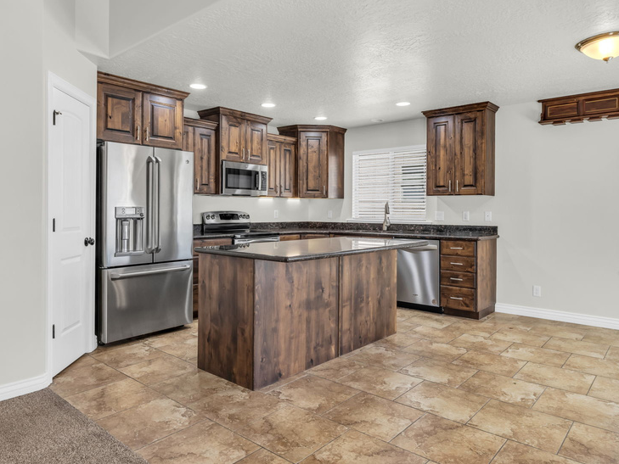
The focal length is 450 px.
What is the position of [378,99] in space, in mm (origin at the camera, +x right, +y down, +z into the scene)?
(751, -1452, 4841)

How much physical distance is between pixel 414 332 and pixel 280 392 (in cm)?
194

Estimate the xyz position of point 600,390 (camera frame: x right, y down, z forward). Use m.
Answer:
(1.92, 1.05, 3.02)

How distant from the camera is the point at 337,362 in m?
3.50

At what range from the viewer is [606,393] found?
2.98m

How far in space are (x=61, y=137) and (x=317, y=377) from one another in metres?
2.51

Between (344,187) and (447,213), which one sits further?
(344,187)

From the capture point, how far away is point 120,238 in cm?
386

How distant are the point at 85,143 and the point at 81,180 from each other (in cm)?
30

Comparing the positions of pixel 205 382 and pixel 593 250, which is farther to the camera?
pixel 593 250

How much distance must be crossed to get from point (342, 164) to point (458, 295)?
2.68m

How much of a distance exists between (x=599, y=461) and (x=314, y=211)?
5311mm

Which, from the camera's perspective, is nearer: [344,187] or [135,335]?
[135,335]

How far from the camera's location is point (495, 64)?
12.0ft

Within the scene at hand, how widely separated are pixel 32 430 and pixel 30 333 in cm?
72

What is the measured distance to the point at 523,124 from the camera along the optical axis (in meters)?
5.07

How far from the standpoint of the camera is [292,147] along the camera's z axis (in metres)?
6.46

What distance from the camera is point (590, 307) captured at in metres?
4.77

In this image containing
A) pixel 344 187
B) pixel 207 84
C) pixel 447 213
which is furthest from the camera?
pixel 344 187

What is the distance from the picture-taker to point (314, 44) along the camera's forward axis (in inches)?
128

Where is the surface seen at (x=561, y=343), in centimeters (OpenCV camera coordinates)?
(228, 100, 411)

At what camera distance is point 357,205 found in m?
6.67

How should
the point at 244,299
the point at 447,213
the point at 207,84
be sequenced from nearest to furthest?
the point at 244,299 → the point at 207,84 → the point at 447,213
